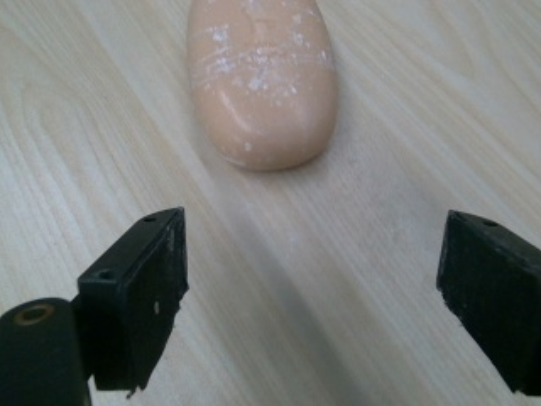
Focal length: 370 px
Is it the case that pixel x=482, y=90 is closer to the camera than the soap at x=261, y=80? no
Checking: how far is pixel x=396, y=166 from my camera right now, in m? Estimated at 0.153 meters.
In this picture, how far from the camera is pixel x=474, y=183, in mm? Around 150 millimeters.
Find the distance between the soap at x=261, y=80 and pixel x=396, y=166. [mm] Straight line: 66 millimeters.
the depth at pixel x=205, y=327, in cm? That's 13.6 centimeters.
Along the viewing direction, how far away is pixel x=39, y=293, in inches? Its depth is about 5.5 inches.
